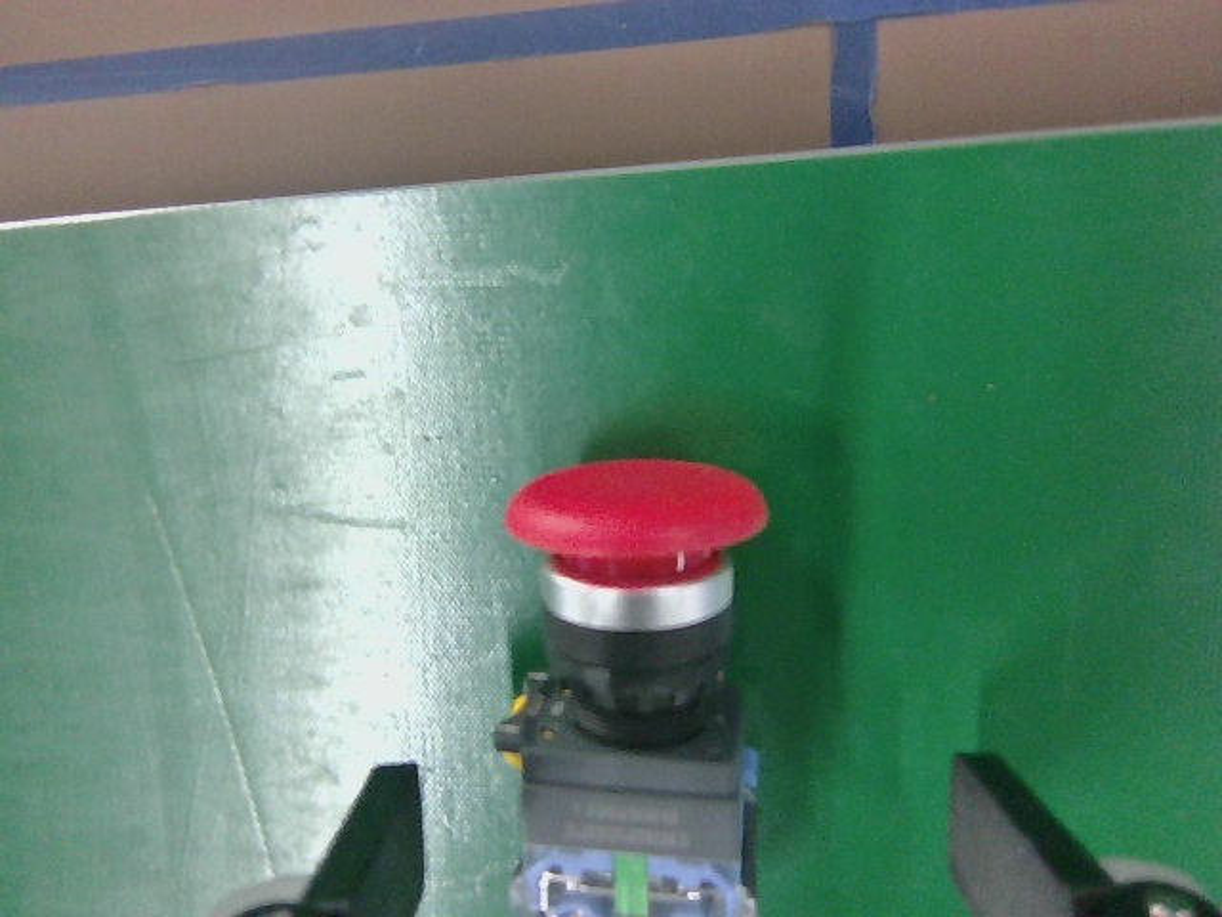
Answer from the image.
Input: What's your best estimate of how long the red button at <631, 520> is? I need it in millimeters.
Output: 40 mm.
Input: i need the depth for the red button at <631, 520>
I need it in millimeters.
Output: 129 mm.
